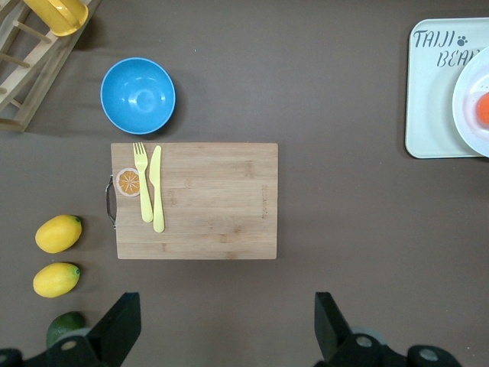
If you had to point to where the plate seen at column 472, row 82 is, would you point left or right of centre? right
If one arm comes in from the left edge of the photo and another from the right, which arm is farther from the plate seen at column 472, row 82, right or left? left
